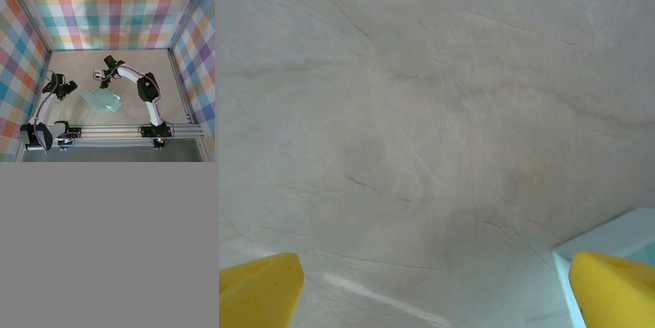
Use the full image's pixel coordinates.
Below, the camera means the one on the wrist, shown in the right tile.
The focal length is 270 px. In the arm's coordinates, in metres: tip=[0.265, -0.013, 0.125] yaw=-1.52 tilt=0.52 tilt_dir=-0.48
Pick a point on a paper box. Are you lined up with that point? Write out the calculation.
Paper box: pixel (617, 236)
Spot straight below the gripper: (393, 211)
Offset right in the image ≈ 0.187 m
Offset up in the image ≈ -0.029 m
Image right, in the arm's axes = (cos(yaw), sin(yaw)) = (cos(-1.52), sin(-1.52)) = (0.051, -0.999)
Image up, in the arm's axes = (-sin(yaw), cos(yaw)) = (0.999, 0.051)
Move = offset right · image right + offset up · image up = 0.187 · (0.051, -0.999) + (-0.029) · (0.999, 0.051) = (-0.019, -0.188) m
New position = tip + move = (0.265, -0.013) + (-0.019, -0.188) = (0.246, -0.201) m
Length of the move = √((-0.019)² + (-0.188)²) = 0.189 m
Lined up (within 0.02 m)? 0.189 ≥ 0.02, so no
